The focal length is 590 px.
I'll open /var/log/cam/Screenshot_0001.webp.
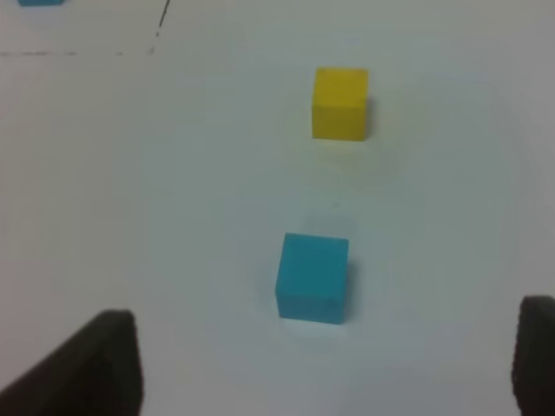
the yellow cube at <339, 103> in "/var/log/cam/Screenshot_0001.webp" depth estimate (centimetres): 42.9
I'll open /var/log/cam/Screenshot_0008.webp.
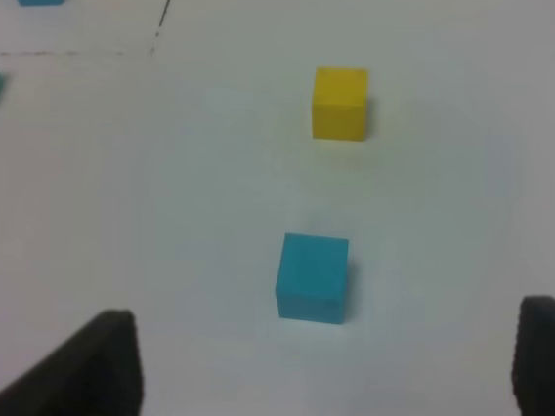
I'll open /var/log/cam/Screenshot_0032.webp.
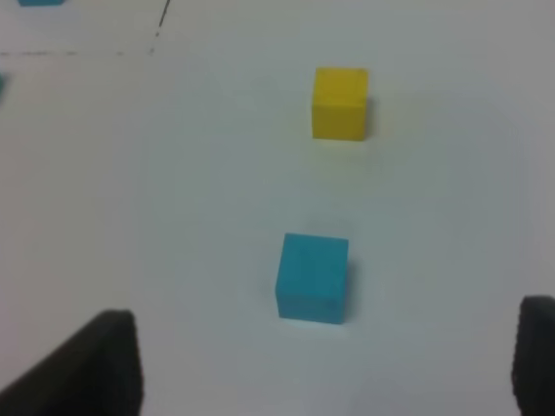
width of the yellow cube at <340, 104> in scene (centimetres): 3.9
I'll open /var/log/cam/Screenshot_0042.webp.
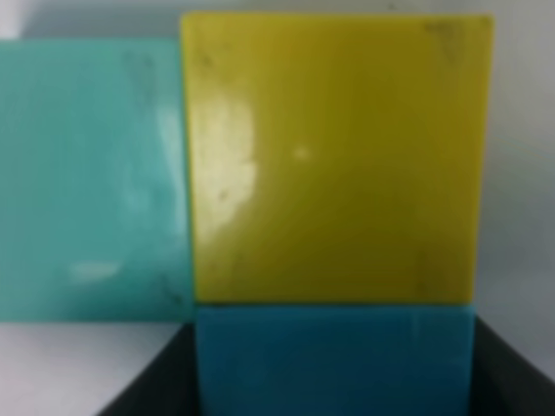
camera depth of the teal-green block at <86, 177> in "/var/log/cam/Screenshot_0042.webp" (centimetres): 8.4
